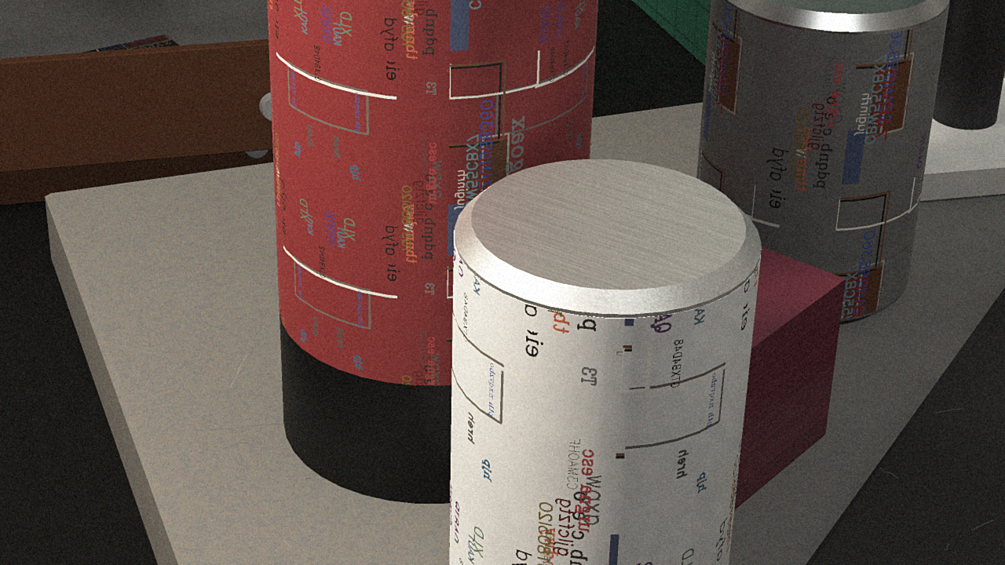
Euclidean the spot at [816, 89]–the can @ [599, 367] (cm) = 18.3
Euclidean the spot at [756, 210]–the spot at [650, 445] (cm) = 18.1
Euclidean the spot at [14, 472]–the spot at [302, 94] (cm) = 118.2
